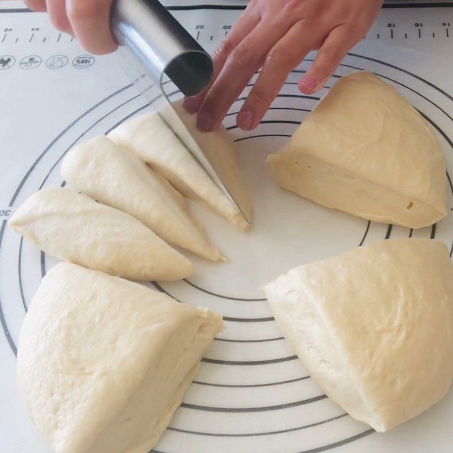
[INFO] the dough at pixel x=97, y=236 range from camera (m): 0.48
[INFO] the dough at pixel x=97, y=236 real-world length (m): 0.11
